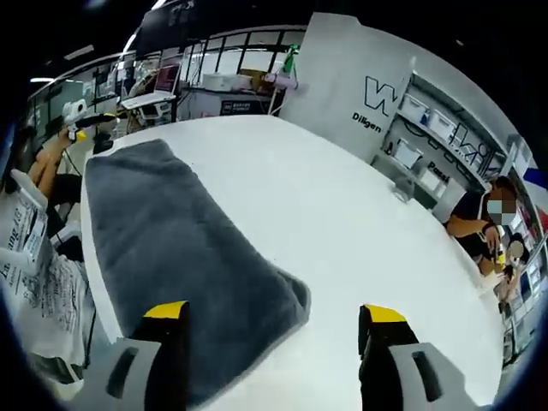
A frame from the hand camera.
The towel at (171, 248) or the table at (342, 223): which one is farther away from the camera?
Answer: The table.
What distance is the point at (243, 244) from the camera at? No need to be exact.
Answer: Approximately 11 inches.
Could you estimate how far the point at (196, 243) is from the camera? No need to be exact.
Answer: Approximately 11 inches.
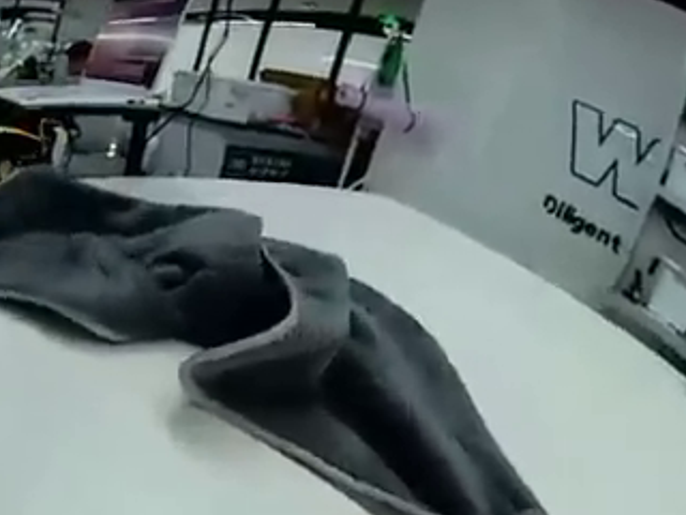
The grey towel at (281, 331) or the point at (511, 207): which one is farther away from the camera?
Answer: The point at (511, 207).
What distance is the point at (517, 67) from the camera at? No need to be exact.
Answer: Approximately 96 inches.
Could you estimate how far the point at (320, 48) is from the camera? No need to be exact.
Answer: Approximately 153 inches.
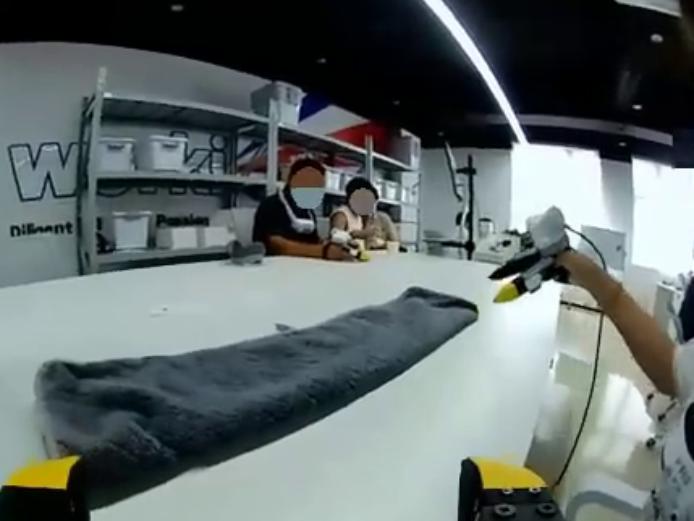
The point at (203, 97) or the long grey towel at (248, 385): which one is farther away from the camera?
Answer: The point at (203, 97).
What distance is the point at (495, 393) from the camera at? No need to be exact.
Answer: Approximately 13 inches.
Could you estimate how far the point at (534, 374) is from the camera? No need to be exact.
Answer: Approximately 15 inches.
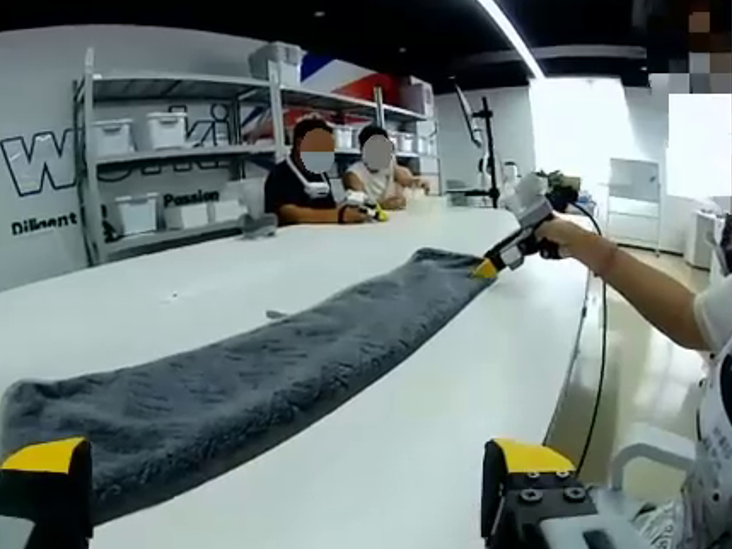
The long dark grey towel at (234, 389) or the point at (459, 543): which one is farther away from the camera?
Answer: The long dark grey towel at (234, 389).
What distance is the point at (355, 288) from the camera at? No need to be exact.
Answer: Approximately 20 inches.
Could you estimate how far the point at (79, 210) is from the camera? No need to be exact.
Answer: Approximately 78 inches.
